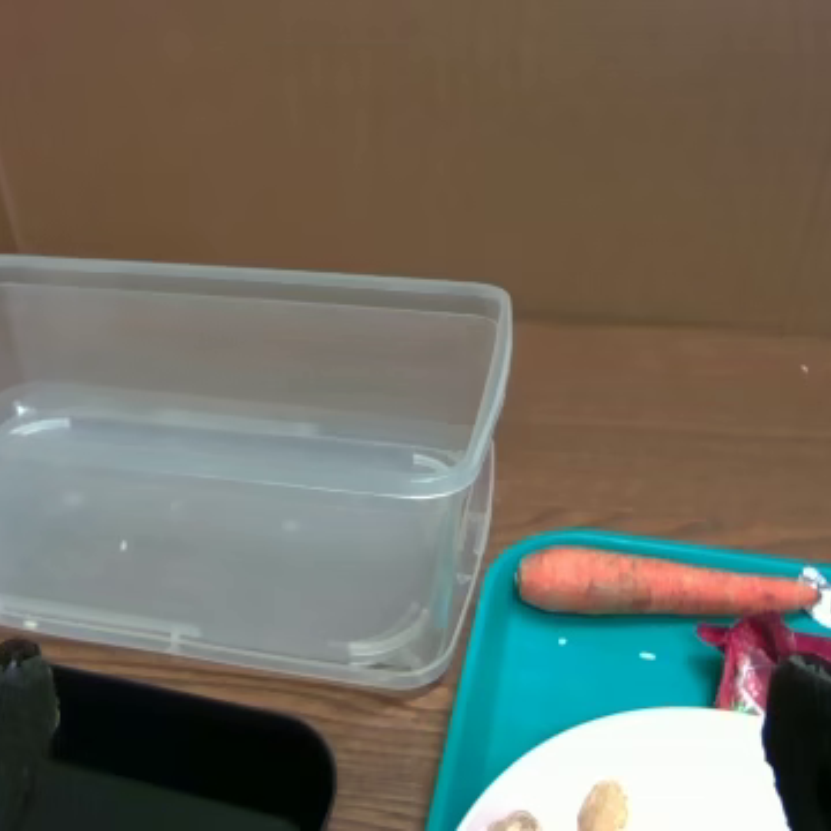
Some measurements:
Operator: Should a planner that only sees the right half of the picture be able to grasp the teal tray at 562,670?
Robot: yes
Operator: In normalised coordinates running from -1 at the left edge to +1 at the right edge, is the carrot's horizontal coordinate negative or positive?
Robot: positive
